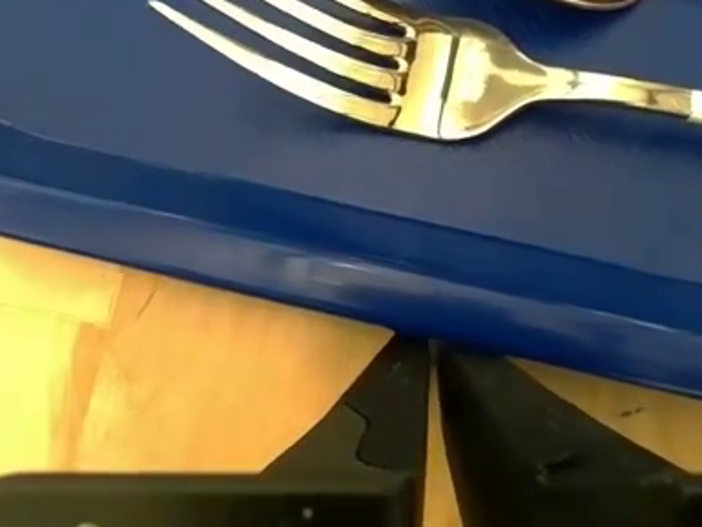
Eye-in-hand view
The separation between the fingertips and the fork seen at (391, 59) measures 61 millimetres.
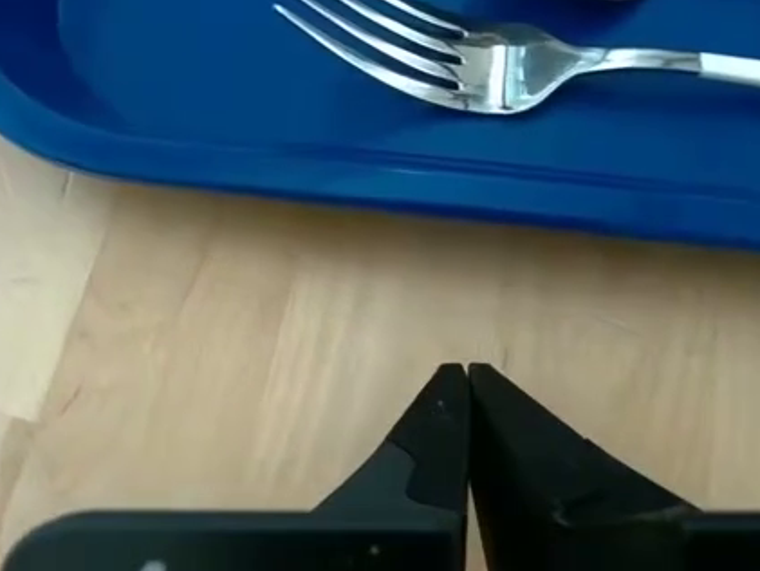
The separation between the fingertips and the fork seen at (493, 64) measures 79 millimetres.
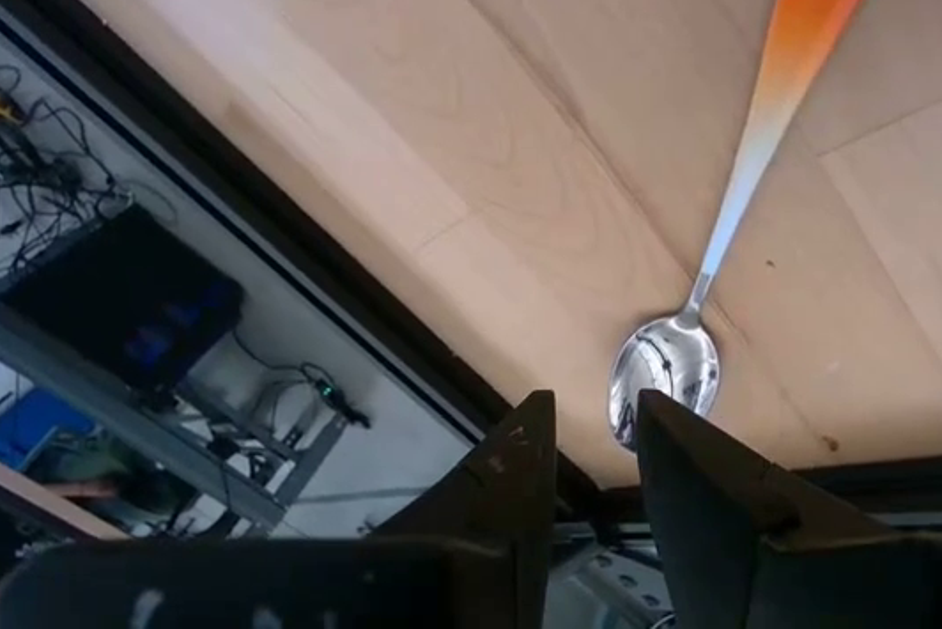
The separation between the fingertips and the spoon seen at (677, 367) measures 63 millimetres.
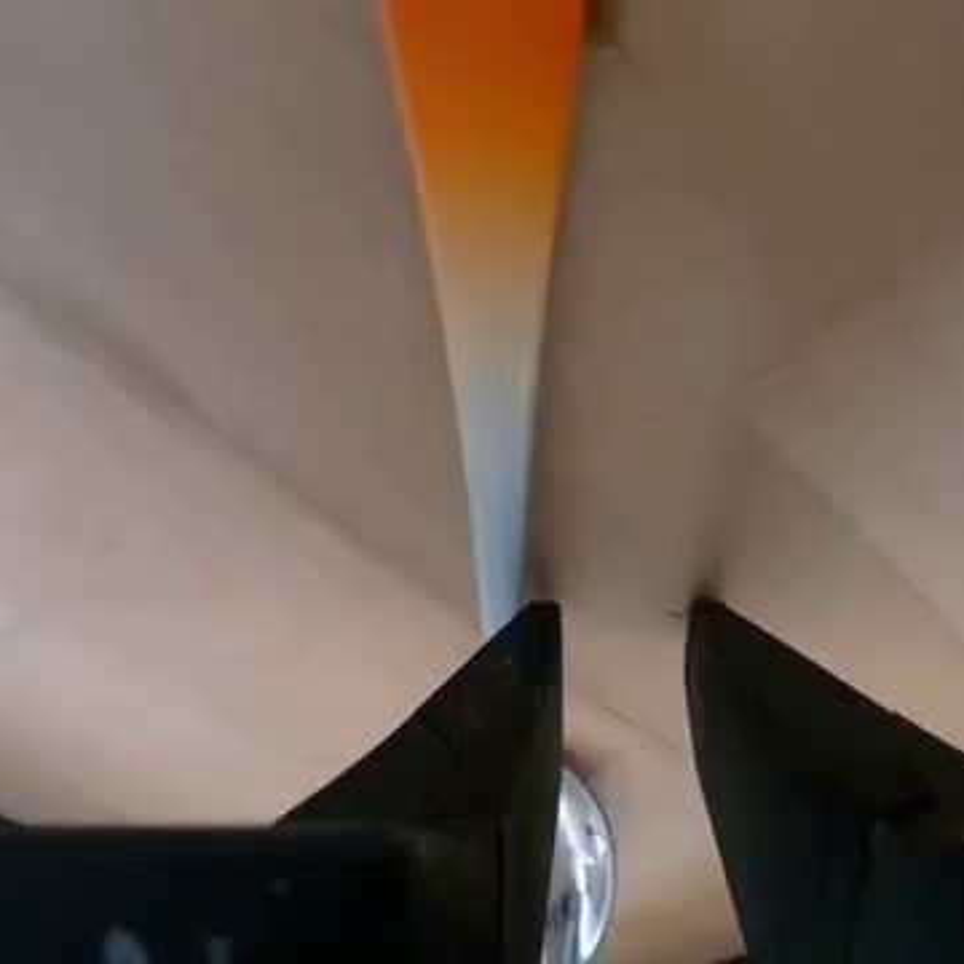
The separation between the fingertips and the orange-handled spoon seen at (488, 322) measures 54 millimetres.
